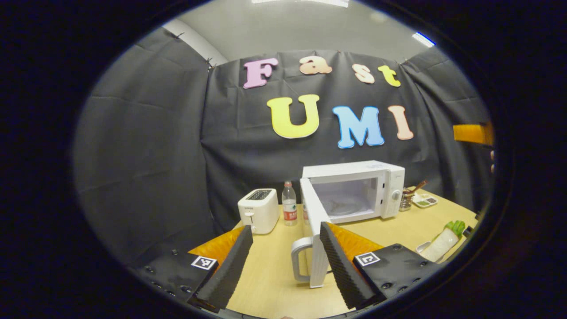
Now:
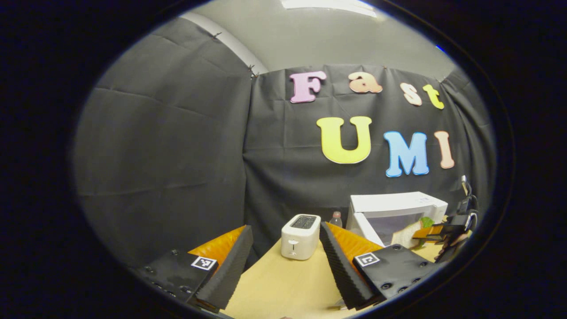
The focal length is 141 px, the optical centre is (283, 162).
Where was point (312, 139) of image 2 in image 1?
[263, 119]
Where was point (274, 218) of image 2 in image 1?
[235, 196]
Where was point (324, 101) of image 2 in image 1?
[275, 84]
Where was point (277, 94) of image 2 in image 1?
[231, 82]
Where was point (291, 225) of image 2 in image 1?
[247, 198]
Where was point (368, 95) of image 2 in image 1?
[317, 76]
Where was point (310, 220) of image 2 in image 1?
[265, 193]
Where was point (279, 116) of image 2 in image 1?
[232, 102]
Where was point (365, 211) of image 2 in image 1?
[311, 177]
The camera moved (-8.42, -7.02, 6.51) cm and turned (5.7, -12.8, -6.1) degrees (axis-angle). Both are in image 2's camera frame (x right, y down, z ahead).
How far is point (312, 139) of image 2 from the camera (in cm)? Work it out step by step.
Same point in image 1: (263, 119)
Lens distortion: too large to triangulate
Depth ≈ 84.9 cm
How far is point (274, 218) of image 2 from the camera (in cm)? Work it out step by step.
Same point in image 1: (235, 196)
Lens distortion: too large to triangulate
Depth ≈ 88.6 cm
